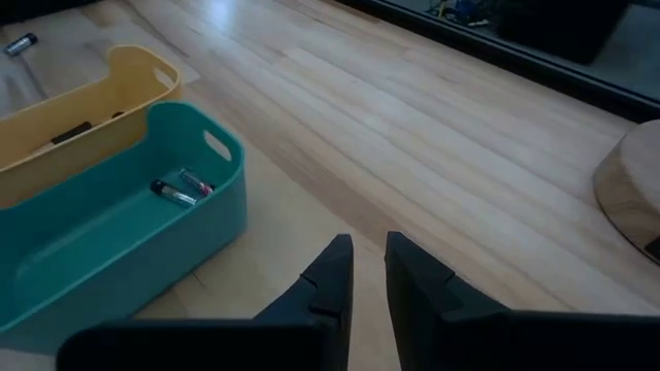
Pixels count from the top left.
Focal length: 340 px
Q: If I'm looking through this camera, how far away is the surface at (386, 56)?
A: 397 mm
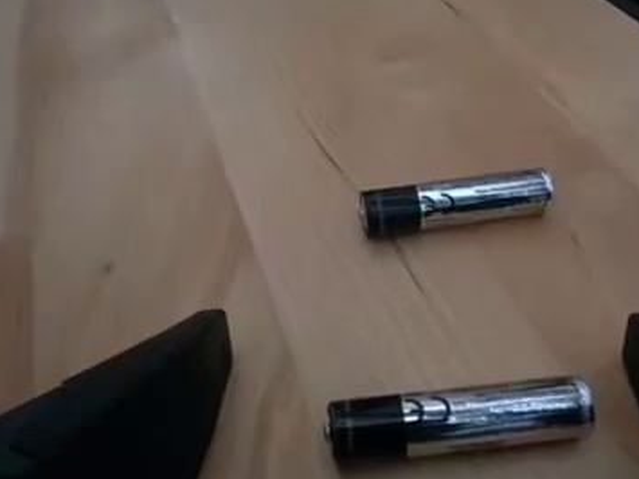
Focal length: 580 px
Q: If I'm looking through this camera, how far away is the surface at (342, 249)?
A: 123 mm
